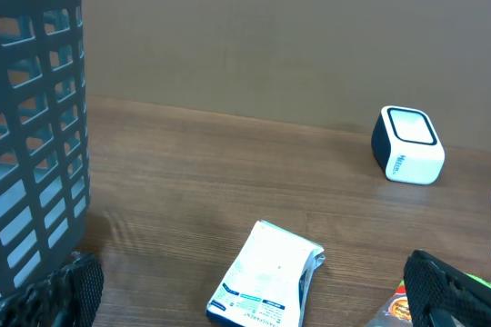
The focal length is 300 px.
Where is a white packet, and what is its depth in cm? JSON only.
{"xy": [259, 298], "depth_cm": 25.0}
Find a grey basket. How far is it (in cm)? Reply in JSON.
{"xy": [27, 193], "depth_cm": 19.3}
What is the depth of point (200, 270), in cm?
29.5
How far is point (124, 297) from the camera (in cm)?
26.0
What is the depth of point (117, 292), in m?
0.264
